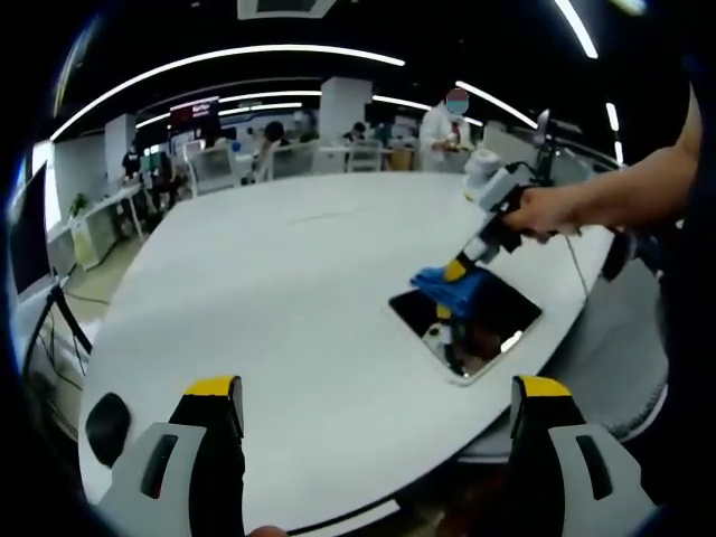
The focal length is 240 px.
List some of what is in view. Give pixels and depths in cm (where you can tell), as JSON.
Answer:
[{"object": "white coat", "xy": [448, 129], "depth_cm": 150.3}, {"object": "white table", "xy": [280, 281], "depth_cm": 37.7}, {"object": "blue cleaning cloth", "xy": [440, 285], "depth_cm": 35.3}, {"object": "mirror", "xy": [492, 324]}]

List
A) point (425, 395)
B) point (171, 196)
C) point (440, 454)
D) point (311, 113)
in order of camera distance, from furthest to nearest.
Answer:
point (311, 113) > point (171, 196) > point (425, 395) > point (440, 454)

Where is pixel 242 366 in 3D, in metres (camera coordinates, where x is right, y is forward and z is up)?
(-0.149, 0.234, -0.110)

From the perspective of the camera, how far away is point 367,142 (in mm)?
3088

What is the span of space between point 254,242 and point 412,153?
13.497 feet

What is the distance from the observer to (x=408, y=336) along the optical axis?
293 millimetres

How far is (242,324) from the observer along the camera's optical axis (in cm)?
28.8

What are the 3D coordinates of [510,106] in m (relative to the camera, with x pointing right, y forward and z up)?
(3.310, 3.809, 3.871)

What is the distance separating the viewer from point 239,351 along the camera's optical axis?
9.84 inches

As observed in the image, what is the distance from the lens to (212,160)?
5.169 ft

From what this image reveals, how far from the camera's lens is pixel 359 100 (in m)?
4.074

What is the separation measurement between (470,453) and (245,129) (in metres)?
5.596

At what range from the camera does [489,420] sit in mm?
190

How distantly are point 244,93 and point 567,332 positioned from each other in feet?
18.732

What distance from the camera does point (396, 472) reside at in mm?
151

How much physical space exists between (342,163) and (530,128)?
518.8 centimetres

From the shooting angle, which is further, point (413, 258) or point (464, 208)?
point (464, 208)

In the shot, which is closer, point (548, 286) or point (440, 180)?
point (548, 286)
